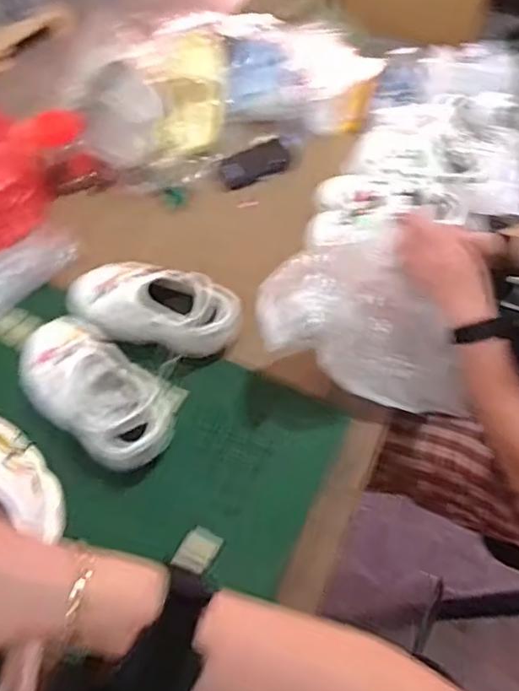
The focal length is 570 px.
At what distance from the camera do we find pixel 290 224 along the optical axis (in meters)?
1.133

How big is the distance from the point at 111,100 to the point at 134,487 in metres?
0.695

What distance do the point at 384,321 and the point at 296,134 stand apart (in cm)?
53.2

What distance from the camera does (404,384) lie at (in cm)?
81.3

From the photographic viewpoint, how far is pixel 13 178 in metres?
0.983

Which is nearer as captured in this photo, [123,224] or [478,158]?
[478,158]

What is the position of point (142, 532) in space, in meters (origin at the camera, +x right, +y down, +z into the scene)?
(-0.150, 0.234, 0.830)

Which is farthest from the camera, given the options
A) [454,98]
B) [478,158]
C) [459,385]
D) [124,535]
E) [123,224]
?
[454,98]

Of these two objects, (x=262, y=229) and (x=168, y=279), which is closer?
(x=168, y=279)

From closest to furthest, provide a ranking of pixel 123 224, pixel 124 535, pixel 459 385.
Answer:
1. pixel 459 385
2. pixel 124 535
3. pixel 123 224

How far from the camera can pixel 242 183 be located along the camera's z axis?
111.7cm

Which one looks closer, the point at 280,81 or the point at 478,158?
the point at 478,158

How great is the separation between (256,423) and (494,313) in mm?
362

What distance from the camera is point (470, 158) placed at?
952mm

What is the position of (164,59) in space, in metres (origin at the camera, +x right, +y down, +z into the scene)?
(-0.187, -0.570, 1.061)

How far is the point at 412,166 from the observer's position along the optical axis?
101.2 cm

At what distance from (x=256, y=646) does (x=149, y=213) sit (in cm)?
89.2

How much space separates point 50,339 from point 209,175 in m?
0.461

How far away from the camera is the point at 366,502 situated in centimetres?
152.1

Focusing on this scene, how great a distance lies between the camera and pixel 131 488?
0.844 m

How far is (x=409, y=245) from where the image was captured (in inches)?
28.69

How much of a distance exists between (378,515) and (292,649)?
1238 mm

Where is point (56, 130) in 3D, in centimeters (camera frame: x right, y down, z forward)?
(-36.8, -40.0, 101.9)
